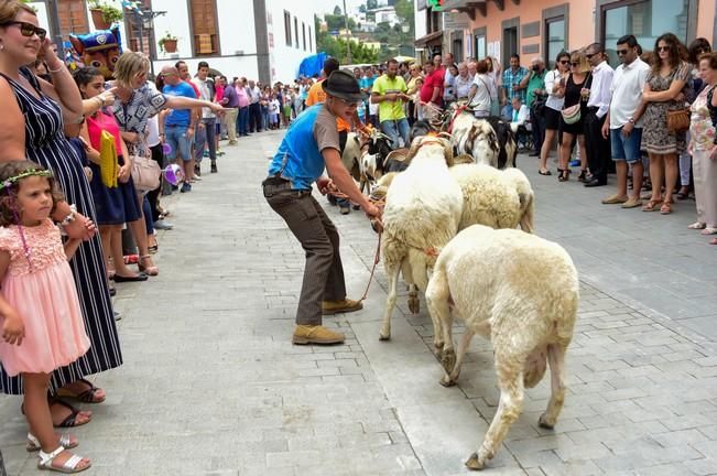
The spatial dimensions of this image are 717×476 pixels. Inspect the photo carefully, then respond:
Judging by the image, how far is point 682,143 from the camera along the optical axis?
784 centimetres

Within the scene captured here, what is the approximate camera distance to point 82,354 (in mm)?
3303

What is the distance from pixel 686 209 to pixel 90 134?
6.90m

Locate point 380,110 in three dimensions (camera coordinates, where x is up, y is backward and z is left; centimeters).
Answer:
(229, -1179, -40)

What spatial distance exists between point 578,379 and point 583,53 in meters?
7.33

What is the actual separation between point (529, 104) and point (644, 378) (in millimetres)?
9947

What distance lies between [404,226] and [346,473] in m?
1.88

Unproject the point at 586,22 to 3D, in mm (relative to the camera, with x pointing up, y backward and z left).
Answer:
(4001, -12188, -4236)

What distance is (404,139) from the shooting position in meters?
11.9

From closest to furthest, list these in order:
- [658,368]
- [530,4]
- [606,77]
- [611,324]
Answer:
[658,368] → [611,324] → [606,77] → [530,4]

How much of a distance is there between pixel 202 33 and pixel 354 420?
34.1 meters

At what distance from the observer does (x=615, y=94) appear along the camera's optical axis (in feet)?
27.8

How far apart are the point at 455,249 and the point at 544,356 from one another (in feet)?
2.45

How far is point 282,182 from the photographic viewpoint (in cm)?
480

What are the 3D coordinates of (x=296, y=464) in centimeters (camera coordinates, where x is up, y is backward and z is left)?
(-111, -322, 30)

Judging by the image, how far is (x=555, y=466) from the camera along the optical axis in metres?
3.13

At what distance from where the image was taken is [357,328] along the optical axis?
5.07 metres

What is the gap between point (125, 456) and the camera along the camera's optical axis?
3.31 m

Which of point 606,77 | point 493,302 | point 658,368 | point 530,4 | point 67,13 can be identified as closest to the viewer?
point 493,302

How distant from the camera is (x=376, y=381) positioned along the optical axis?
413 centimetres

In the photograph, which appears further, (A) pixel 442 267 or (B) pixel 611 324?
(B) pixel 611 324

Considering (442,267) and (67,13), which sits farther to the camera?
(67,13)

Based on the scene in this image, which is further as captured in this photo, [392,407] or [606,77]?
[606,77]
